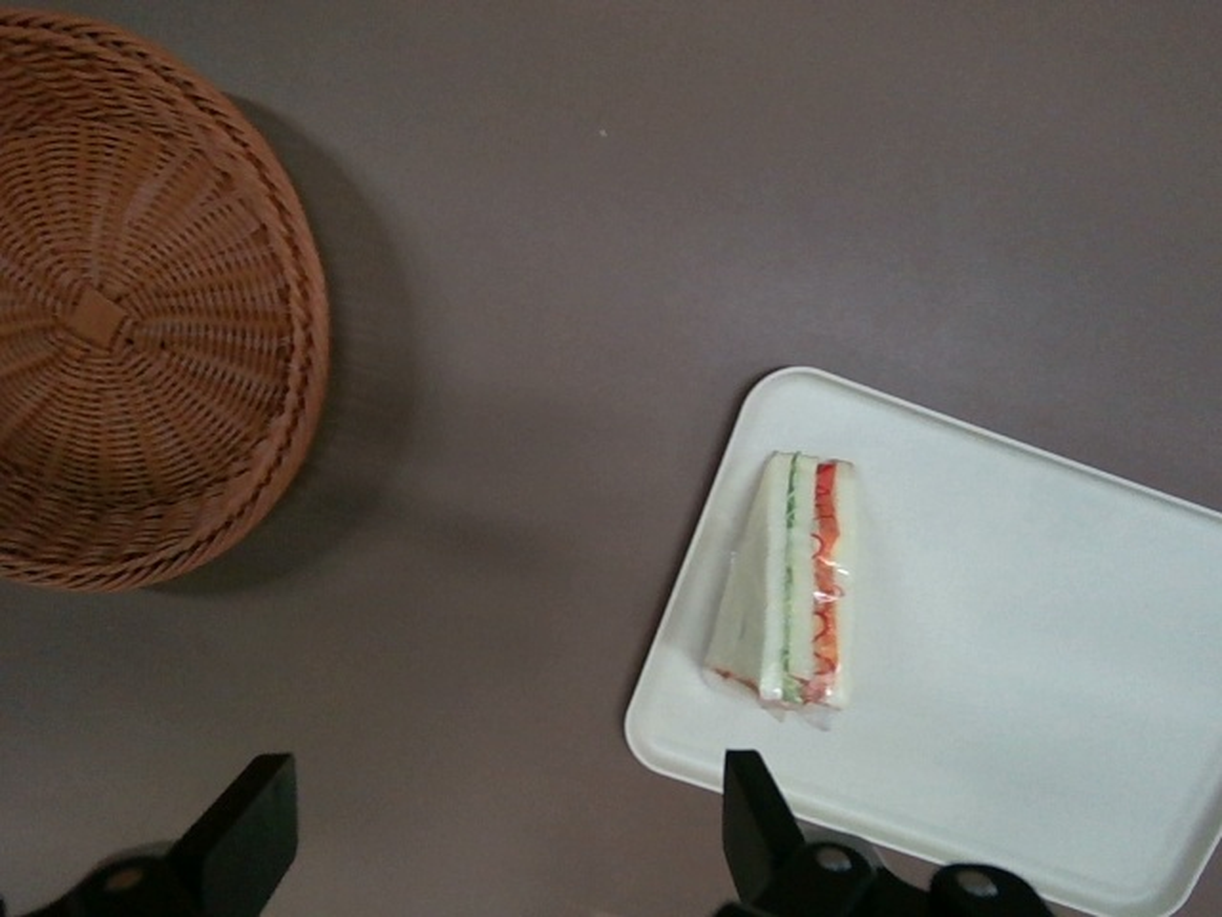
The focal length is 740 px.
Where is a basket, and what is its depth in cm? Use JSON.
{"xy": [163, 295], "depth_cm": 41.7}
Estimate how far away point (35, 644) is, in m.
0.471
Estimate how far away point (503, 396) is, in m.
0.437
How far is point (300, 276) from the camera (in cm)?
37.7
